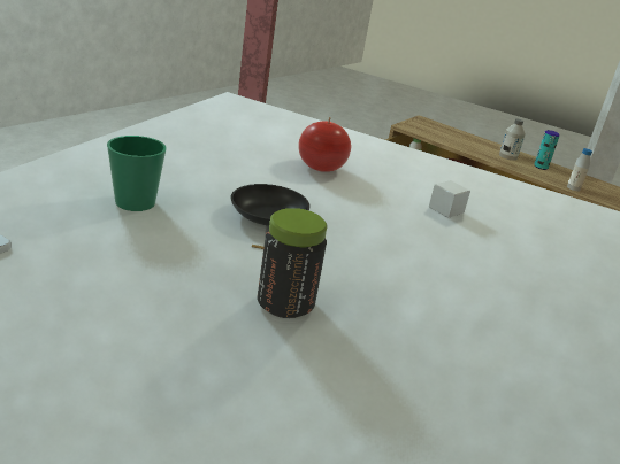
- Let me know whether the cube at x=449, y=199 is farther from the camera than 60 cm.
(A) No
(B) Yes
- B
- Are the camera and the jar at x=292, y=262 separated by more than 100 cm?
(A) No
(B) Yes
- A
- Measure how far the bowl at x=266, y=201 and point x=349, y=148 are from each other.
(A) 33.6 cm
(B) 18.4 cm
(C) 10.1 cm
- B
